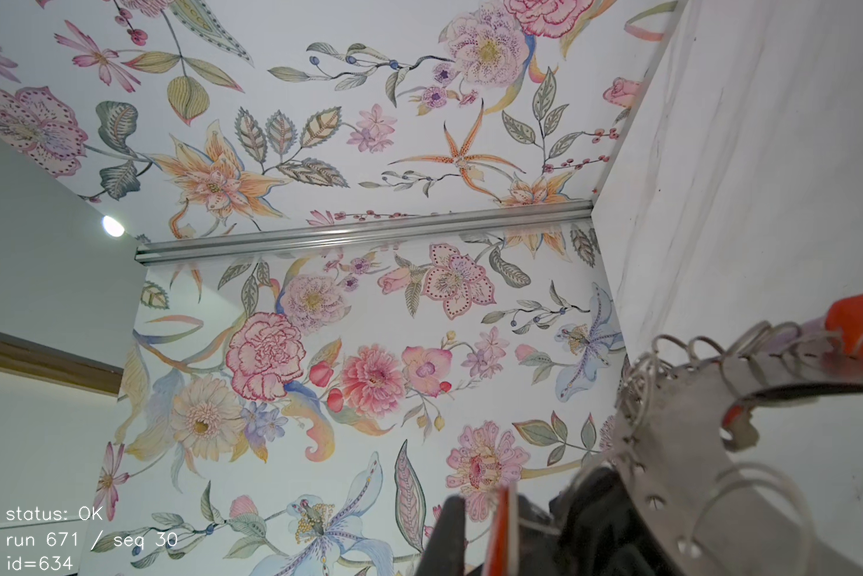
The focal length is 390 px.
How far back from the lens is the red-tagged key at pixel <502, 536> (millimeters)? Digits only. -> 80
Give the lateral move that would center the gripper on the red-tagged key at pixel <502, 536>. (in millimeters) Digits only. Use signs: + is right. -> 5
